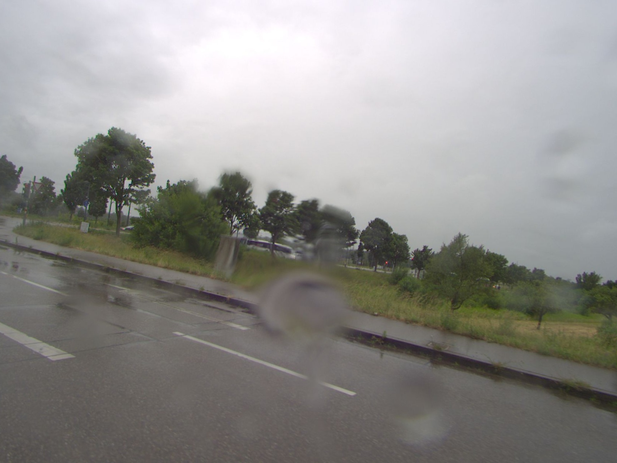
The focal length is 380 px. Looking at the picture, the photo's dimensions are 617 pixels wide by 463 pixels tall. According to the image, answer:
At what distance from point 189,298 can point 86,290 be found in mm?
2411

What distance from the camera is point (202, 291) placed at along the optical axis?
9996mm

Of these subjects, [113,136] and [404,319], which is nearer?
[404,319]

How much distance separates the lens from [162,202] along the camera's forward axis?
30.4 meters

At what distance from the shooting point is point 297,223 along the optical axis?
183ft

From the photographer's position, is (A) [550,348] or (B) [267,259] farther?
(B) [267,259]

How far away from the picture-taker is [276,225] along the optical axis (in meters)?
52.9

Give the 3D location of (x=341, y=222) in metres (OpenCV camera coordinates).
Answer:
(5.66, -1.57, 67.66)

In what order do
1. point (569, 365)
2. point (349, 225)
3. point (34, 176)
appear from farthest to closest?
point (349, 225) → point (34, 176) → point (569, 365)

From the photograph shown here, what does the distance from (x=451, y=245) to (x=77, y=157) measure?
3428cm

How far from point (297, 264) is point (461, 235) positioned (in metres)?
28.6

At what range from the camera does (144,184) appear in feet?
117

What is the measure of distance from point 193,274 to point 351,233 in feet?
191

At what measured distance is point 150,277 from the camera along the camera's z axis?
1108 centimetres

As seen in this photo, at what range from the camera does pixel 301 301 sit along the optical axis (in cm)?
1047

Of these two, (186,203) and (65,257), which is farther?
(186,203)

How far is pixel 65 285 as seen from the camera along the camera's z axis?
8.37 metres

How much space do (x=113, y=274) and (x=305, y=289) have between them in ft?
19.8

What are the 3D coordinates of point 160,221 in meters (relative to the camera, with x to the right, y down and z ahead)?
(-11.35, -0.73, 28.66)

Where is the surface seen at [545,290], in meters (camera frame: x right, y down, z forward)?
(29.62, 7.15, 49.10)

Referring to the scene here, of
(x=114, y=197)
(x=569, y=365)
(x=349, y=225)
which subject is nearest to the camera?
(x=569, y=365)

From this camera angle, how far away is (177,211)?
29.3 meters

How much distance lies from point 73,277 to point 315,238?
5602 cm
